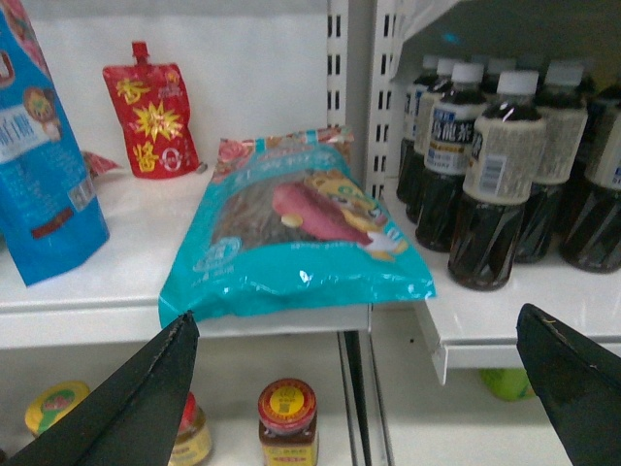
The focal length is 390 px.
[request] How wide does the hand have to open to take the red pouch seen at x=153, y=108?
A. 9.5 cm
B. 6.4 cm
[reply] A. 9.5 cm
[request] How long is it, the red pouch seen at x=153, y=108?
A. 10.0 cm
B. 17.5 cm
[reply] B. 17.5 cm
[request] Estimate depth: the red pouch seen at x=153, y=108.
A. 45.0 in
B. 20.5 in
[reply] B. 20.5 in
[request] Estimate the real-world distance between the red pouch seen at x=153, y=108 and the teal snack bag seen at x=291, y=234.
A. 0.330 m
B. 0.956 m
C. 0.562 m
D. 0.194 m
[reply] A. 0.330 m
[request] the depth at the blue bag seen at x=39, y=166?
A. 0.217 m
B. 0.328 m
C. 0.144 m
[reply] B. 0.328 m
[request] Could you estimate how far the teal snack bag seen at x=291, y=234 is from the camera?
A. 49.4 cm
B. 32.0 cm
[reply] B. 32.0 cm
